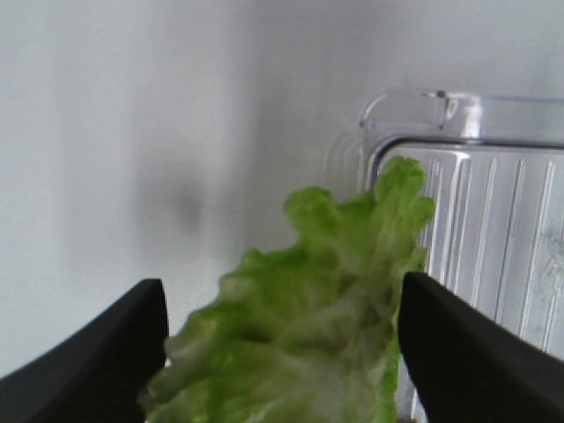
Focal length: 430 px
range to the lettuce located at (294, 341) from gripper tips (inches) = 1
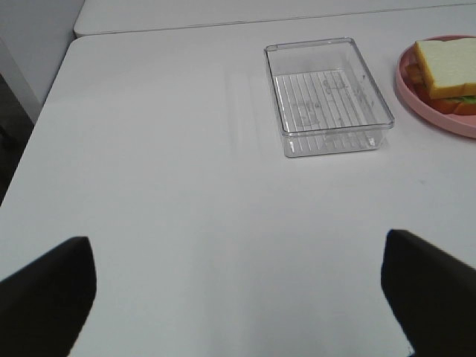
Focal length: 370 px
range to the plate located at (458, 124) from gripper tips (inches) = 18
